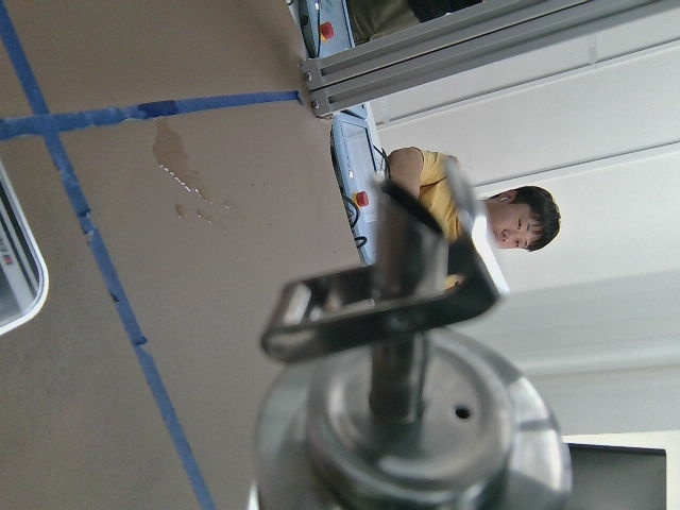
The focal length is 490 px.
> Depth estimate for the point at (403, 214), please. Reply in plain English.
13.5 cm or so.
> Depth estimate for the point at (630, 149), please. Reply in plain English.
220.3 cm or so.
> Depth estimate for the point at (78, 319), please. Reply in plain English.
25.1 cm or so.
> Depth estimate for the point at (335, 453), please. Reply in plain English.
15.3 cm or so.
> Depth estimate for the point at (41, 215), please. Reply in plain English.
24.2 cm or so.
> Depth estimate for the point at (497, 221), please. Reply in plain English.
151.1 cm or so.
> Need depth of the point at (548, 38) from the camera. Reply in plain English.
Roughly 49.4 cm from the viewpoint.
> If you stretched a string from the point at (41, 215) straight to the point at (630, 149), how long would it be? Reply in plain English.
Best guess: 247.8 cm.
